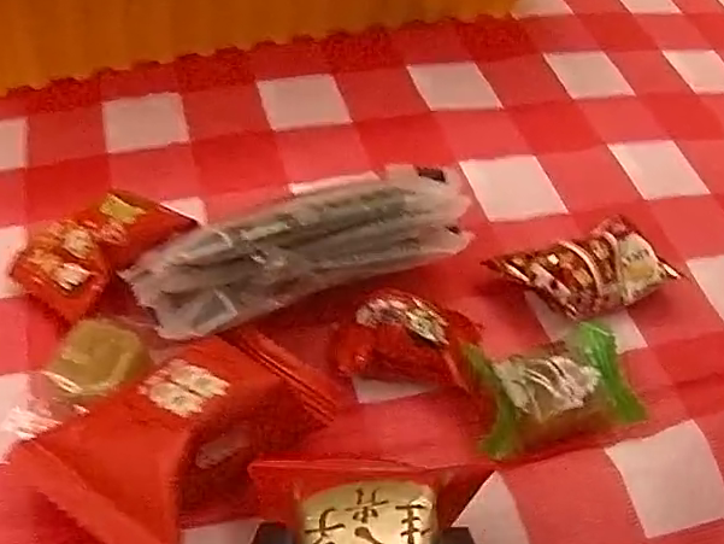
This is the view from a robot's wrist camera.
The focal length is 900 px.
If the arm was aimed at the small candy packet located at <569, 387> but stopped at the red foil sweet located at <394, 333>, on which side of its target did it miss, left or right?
Left

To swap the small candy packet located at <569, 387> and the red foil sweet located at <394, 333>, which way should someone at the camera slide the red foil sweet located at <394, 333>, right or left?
Right

